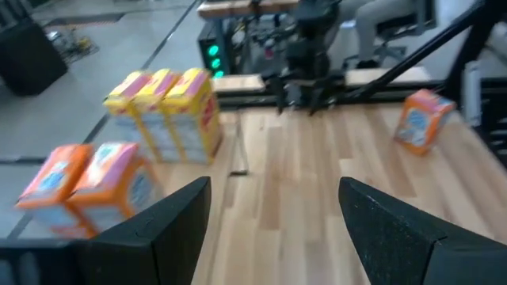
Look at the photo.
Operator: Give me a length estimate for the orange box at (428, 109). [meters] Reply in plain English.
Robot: Judging from the image, the orange box at (428, 109) is about 0.127 m long.
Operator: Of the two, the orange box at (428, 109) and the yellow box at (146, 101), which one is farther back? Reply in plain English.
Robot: Looking at the orange box at (428, 109) and the yellow box at (146, 101), the one further back is the orange box.
